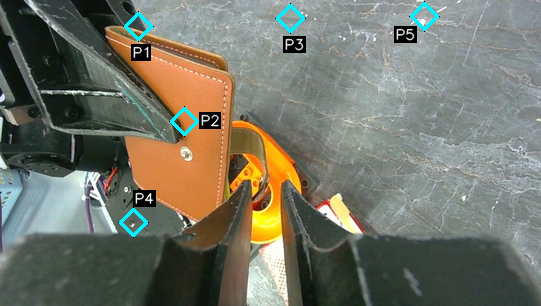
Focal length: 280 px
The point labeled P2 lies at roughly 139 millimeters from the camera.
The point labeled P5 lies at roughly 251 millimeters from the camera.
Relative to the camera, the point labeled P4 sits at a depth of 407 millimeters.
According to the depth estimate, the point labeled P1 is 161 millimeters from the camera.
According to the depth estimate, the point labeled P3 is 329 millimeters from the camera.
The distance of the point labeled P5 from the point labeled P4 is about 441 millimeters.
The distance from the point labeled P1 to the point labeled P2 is 71 millimeters.
